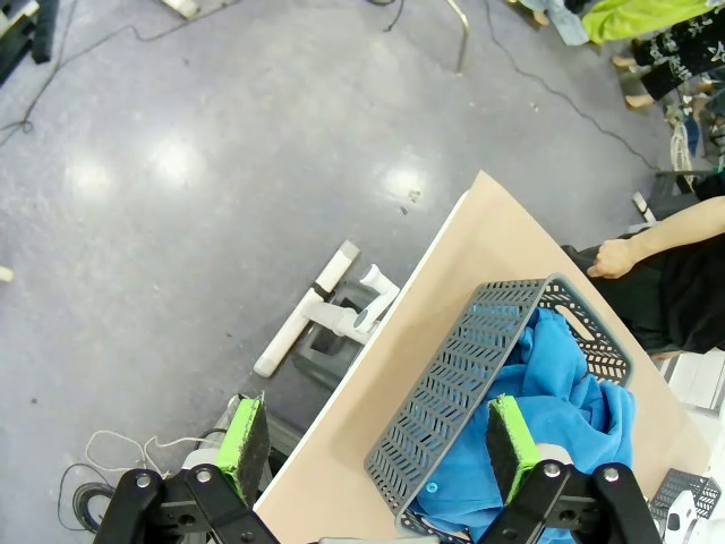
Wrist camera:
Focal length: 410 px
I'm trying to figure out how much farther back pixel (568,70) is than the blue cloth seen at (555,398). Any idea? Approximately 1.392 m.
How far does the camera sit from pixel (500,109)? Approximately 1.548 m.
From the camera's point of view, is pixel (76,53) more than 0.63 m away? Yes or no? Yes.
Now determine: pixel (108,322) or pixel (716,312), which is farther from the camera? Pixel (108,322).
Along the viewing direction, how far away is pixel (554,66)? Approximately 1.672 m.
